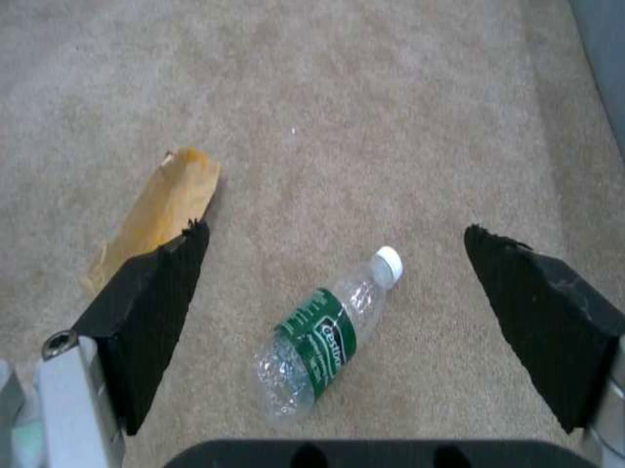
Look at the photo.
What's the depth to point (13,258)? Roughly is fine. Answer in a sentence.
It's about 35cm away.
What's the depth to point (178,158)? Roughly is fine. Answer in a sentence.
It's about 35cm away.
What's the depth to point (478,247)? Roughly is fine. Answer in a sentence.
It's about 12cm away.
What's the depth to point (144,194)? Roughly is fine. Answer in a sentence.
It's about 32cm away.
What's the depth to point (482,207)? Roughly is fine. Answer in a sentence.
It's about 44cm away.
